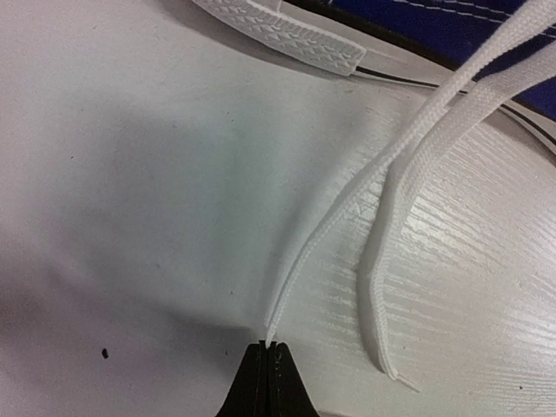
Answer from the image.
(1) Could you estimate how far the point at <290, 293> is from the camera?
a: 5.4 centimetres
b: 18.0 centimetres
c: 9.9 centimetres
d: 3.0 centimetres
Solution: c
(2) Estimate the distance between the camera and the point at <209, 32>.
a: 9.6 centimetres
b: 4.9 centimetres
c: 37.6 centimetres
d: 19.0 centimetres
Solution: a
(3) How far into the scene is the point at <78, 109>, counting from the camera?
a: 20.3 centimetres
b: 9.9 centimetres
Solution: b
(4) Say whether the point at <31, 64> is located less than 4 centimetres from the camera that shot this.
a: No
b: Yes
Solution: a
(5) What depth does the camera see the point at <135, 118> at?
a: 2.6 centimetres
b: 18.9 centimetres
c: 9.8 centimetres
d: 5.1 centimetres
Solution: c
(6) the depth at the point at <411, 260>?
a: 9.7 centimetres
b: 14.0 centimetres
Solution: a
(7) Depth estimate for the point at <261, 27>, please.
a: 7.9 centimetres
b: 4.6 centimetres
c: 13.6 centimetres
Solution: a
